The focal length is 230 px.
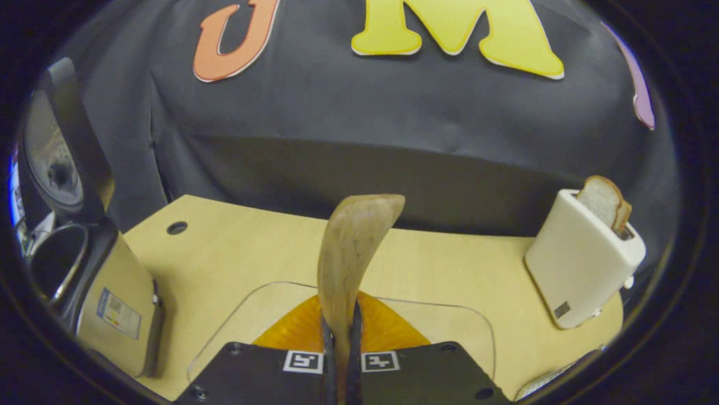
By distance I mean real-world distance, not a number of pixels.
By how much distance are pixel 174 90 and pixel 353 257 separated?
2.779 feet

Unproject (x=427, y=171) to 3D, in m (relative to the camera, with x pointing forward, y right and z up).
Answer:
(0.397, 0.122, 0.064)

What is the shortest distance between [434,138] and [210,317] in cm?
46.2

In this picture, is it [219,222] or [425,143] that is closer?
[425,143]

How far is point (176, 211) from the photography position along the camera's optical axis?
1.682ft

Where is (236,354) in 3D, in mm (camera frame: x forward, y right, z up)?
(57, -44, -64)

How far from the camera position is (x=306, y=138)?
1.439ft

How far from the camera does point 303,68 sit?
0.368 m

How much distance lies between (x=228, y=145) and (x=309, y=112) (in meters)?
0.275

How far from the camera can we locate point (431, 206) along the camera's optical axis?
0.438 m

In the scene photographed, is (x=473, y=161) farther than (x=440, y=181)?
No

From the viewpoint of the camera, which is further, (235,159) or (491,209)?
(235,159)

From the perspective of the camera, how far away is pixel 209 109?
0.481 metres

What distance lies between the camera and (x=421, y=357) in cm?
6.5

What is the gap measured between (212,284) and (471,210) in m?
0.486

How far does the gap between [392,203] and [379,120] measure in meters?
0.324

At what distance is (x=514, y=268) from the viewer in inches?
12.44

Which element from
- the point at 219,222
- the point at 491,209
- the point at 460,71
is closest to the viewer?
the point at 460,71

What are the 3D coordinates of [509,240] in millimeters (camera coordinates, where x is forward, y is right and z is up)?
(396, 313, -83)

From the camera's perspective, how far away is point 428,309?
0.259 meters

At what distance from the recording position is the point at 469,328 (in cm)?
22.0

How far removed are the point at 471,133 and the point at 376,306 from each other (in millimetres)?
339

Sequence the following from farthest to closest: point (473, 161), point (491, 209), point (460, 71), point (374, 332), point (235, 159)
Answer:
point (235, 159) → point (491, 209) → point (473, 161) → point (460, 71) → point (374, 332)
